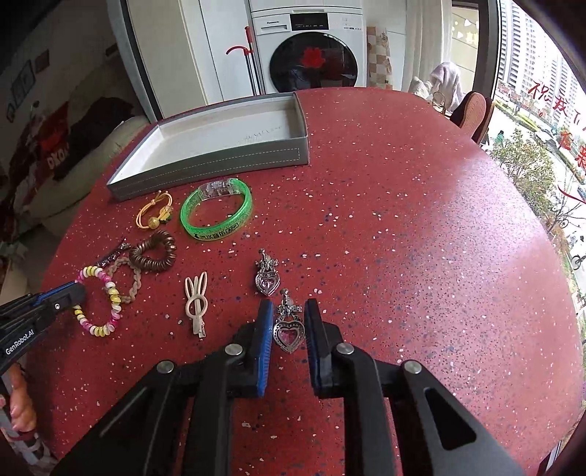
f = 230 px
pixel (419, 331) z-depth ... 13 centimetres
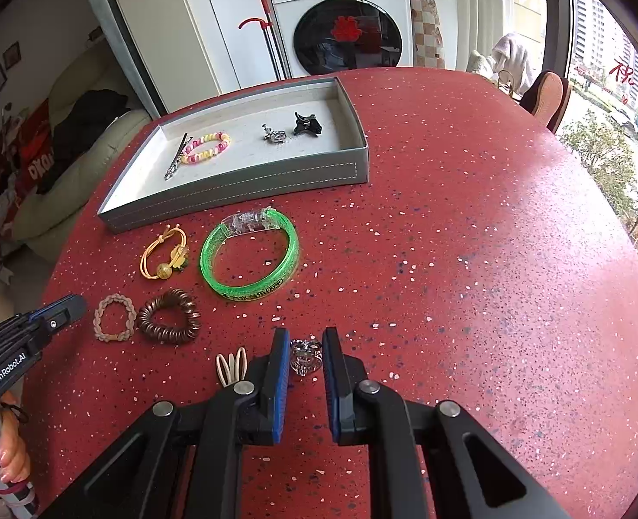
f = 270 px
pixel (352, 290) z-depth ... 17 centimetres
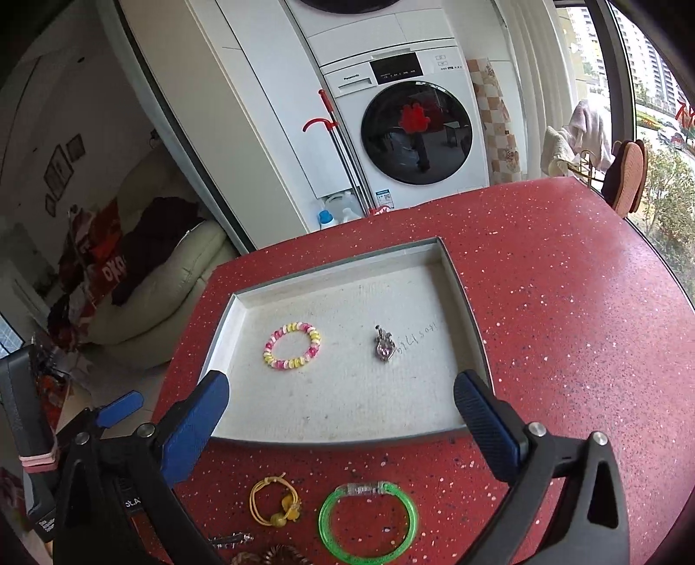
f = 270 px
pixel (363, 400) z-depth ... 22 centimetres
